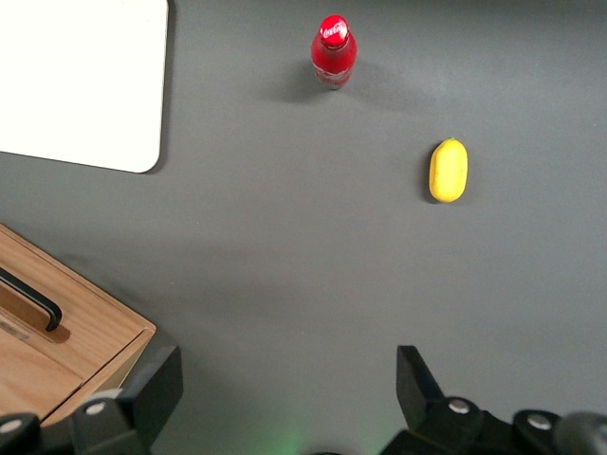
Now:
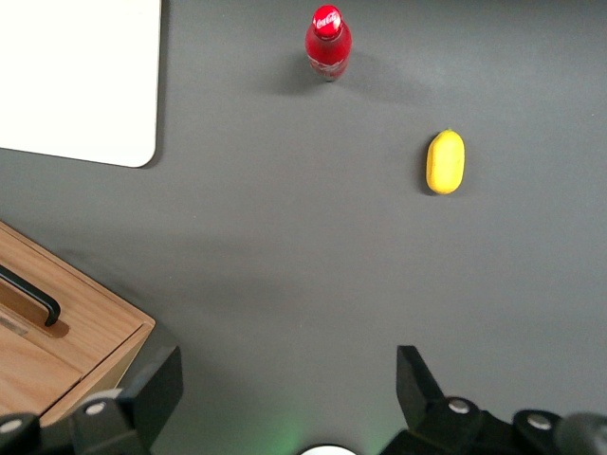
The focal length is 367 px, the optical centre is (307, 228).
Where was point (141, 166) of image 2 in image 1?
[145, 171]
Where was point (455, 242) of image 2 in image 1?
[458, 250]
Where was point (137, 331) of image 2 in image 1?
[137, 337]
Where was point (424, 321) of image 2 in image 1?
[426, 329]
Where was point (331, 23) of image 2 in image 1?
[338, 32]
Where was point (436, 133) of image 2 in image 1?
[439, 141]
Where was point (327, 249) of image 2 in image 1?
[330, 256]
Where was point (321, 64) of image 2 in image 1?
[326, 73]
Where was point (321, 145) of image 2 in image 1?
[325, 152]
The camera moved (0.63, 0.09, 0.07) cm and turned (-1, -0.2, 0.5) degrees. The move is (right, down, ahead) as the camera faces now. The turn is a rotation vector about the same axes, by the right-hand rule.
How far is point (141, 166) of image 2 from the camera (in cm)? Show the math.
Match in image 1: (145, 171)
Lens distortion: small
Corrected for the turn = (145, 171) rotated by (1, 0.2, -0.5) degrees = (146, 166)
Shift in x = 146 - 141 = 5 px, too small to triangulate
Estimated depth: about 55.3 cm
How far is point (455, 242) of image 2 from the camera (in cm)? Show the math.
Match in image 1: (458, 250)
Lens distortion: small
Corrected for the turn = (458, 250) rotated by (1, 0.2, -0.5) degrees = (460, 242)
Shift in x = 460 - 455 = 5 px, too small to triangulate
Estimated depth: about 55.3 cm
